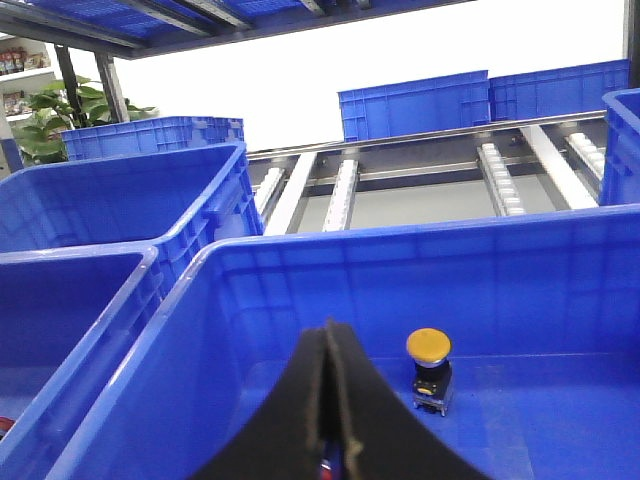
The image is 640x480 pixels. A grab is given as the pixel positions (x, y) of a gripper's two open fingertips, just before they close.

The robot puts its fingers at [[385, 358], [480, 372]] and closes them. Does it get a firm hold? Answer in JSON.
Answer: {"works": true}

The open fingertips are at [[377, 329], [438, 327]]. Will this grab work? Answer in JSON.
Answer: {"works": false, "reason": "misses"}

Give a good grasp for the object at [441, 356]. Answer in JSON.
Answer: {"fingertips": [[397, 367], [465, 365]]}

